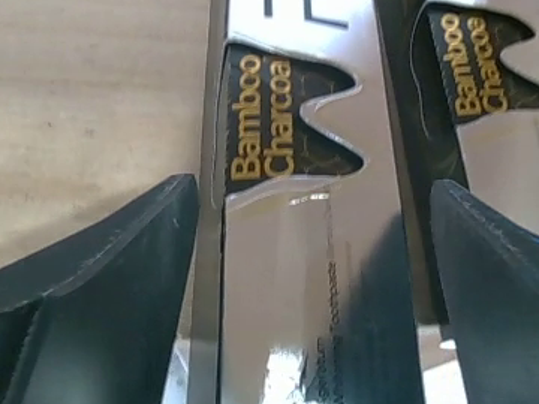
- Quick one: fingertip distance to the black-and-gold toothpaste box near (304, 361)? Report lengths in centimetres.
- About 4.2 centimetres
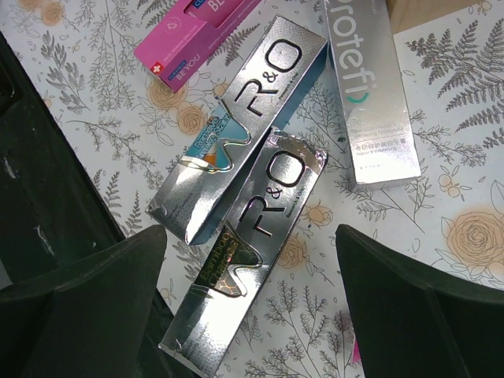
- Quick one: fingertip distance to the pink box near (179, 45)? Report lengths in centimetres.
- About 19.1 centimetres
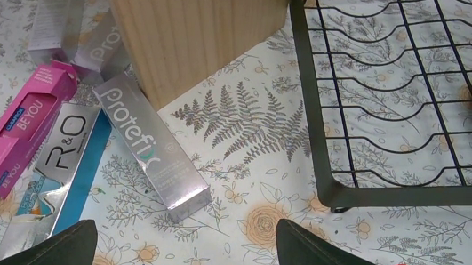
- Quick one: fingertip distance to the silver Protefix box near (56, 29)? Report lengths in centimetres.
- About 37.4 centimetres
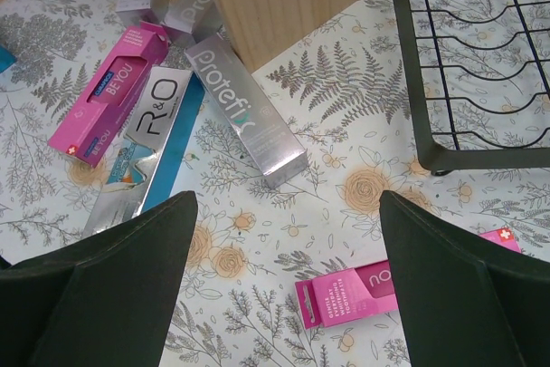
- Quick one: fingertip distance to the pink toothpaste box near (87, 130)? Report lengths in centimetres.
- About 28.8 centimetres
